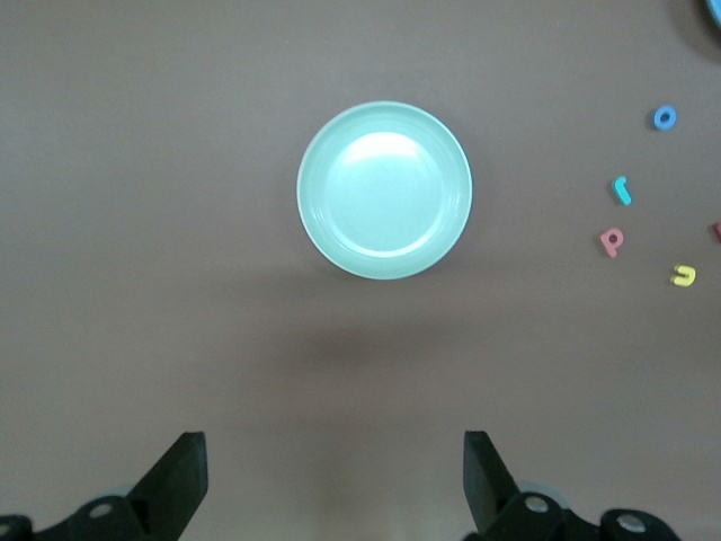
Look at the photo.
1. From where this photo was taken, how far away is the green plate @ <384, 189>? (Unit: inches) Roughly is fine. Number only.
20
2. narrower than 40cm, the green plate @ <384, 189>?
yes
